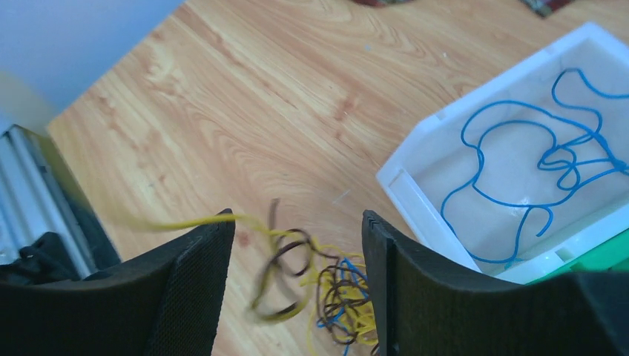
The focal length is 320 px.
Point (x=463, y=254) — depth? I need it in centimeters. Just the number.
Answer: 22.3
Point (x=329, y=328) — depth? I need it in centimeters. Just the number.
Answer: 26.8
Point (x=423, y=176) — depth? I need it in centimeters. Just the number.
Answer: 28.8
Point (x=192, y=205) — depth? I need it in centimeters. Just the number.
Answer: 34.3
